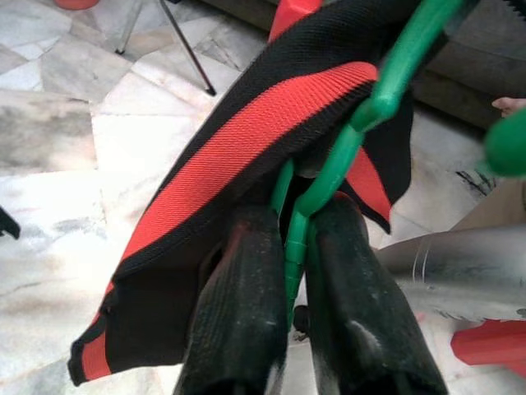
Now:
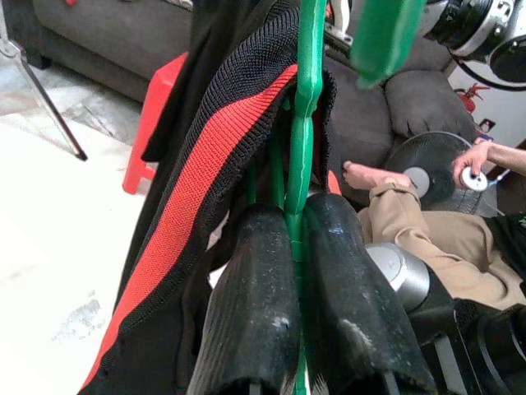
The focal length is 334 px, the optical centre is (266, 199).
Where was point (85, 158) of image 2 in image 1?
[214, 93]
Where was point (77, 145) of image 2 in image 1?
[207, 80]
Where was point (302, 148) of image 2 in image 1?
moved
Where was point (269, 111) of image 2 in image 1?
moved
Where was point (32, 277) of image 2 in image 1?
hidden
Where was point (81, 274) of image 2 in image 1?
hidden
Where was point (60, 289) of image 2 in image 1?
hidden
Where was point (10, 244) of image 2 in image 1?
[157, 174]
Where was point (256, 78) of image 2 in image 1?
moved
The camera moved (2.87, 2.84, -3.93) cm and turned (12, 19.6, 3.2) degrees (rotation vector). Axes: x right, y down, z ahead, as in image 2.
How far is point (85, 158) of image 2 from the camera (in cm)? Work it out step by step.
Same point in image 1: (214, 93)
Lens distortion: small
Corrected for the turn = (214, 93) rotated by (-12, -19.6, -3.2) degrees = (86, 165)
Disparity in y = 165 - 158 = 7 px, too small to triangulate
Depth: about 117.5 cm
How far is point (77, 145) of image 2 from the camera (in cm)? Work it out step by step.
Same point in image 1: (207, 80)
Lens distortion: small
Corrected for the turn = (207, 80) rotated by (-12, -19.6, -3.2) degrees = (77, 152)
Disparity in y = 152 - 145 = 7 px, too small to triangulate
Depth: about 115.4 cm
